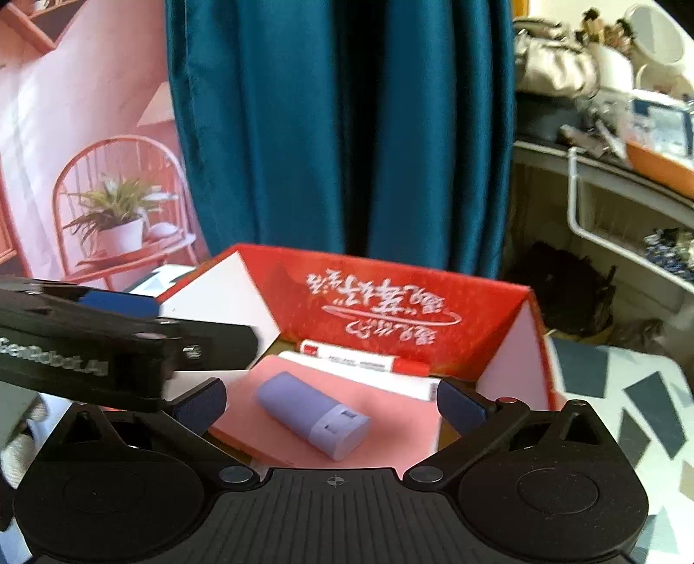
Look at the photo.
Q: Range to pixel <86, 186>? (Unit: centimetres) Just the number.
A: 64
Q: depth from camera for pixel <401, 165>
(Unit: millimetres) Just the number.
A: 364
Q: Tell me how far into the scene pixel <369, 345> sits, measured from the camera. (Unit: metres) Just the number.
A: 0.33
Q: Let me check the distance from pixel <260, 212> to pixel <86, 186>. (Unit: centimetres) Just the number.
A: 61
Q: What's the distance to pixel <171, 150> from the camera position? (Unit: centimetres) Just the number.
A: 74
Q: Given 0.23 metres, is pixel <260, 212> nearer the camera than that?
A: no
